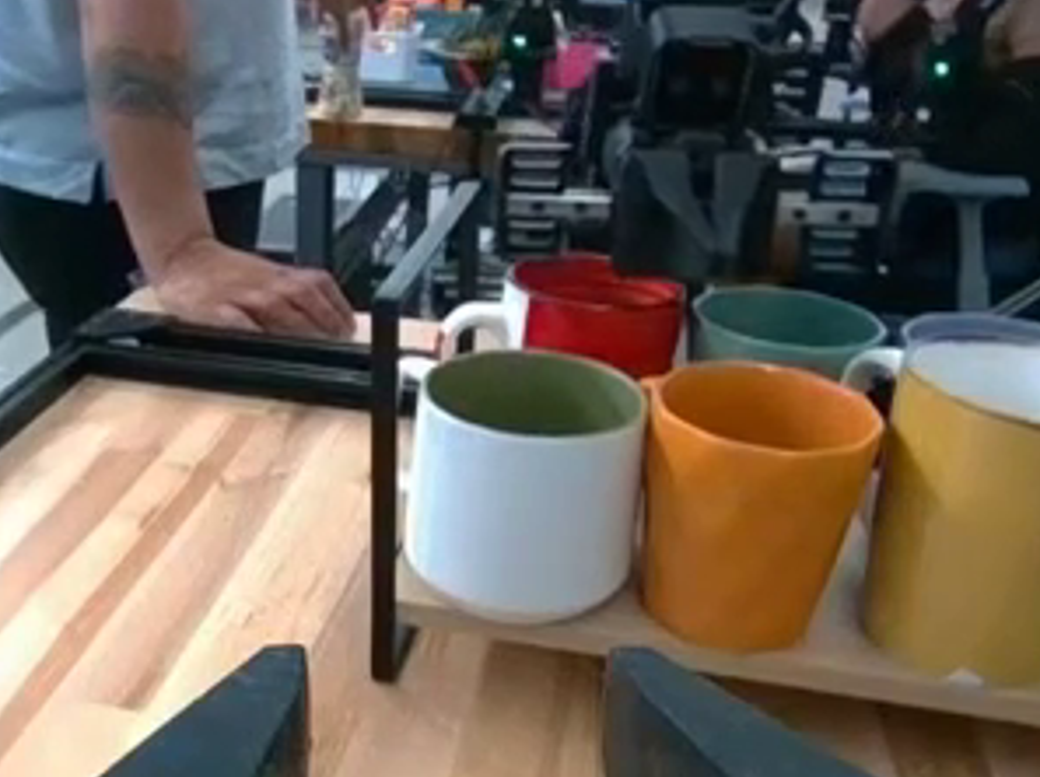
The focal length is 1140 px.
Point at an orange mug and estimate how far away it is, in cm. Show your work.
Location: (747, 565)
Opposite edges: (756, 649), (766, 366)
Span in pixels = √((766 - 756)² + (649 - 366)²) = 283 px
Actual span ≈ 12.1 cm
Depth = focal length × actual span / span in pixels = 1140 × 12.1 / 283 = 48.7 cm
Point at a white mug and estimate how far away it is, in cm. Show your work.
Location: (520, 481)
Opposite edges: (404, 486), (639, 486)
Span in pixels = 639 - 404 = 235 px
Actual span ≈ 9.7 cm
Depth = focal length × actual span / span in pixels = 1140 × 9.7 / 235 = 47.1 cm
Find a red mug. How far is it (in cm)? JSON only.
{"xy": [590, 313], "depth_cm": 52.3}
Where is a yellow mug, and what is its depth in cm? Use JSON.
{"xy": [1034, 428], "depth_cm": 39.1}
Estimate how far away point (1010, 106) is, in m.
1.69
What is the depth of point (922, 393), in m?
0.42
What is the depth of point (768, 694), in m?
0.52
